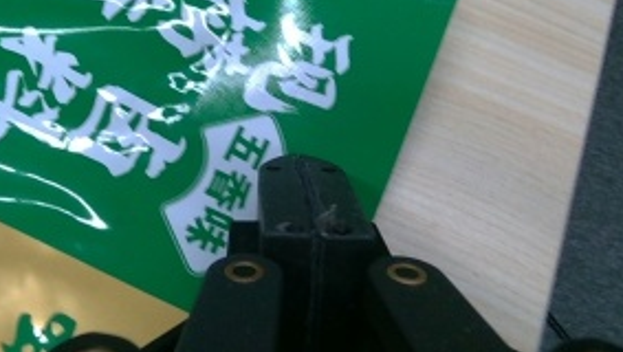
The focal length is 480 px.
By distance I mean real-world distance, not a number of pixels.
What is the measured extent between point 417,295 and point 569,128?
10.7 centimetres

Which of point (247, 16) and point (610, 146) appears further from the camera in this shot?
point (610, 146)

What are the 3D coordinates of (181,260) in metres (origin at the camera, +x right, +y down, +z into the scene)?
(-0.032, 0.021, 0.117)

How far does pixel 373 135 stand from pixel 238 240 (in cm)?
6.2

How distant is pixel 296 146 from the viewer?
133 millimetres

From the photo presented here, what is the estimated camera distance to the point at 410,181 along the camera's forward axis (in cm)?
13.9

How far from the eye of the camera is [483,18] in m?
0.160

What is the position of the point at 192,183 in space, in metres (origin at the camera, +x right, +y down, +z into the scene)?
(-0.031, 0.002, 0.124)

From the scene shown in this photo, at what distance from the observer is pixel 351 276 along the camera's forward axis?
3.09 inches

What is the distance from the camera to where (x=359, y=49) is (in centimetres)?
14.4

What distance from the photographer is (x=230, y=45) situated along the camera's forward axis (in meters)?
0.138

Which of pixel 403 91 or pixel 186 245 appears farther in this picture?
pixel 403 91

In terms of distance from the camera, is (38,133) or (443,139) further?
(443,139)

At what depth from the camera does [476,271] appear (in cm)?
13.4

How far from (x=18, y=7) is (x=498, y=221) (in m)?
0.152

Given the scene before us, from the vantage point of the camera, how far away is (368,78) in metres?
0.142

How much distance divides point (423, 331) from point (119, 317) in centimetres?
7.8

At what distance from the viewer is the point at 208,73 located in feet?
0.440

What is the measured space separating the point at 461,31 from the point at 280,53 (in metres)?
0.060

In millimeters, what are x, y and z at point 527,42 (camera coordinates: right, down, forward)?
(67, -42, 159)

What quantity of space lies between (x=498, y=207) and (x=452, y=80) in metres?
0.040

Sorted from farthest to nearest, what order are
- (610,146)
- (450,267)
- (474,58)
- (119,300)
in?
(610,146) → (474,58) → (450,267) → (119,300)

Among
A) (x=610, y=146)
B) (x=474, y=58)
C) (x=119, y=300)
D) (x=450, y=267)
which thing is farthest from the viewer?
(x=610, y=146)
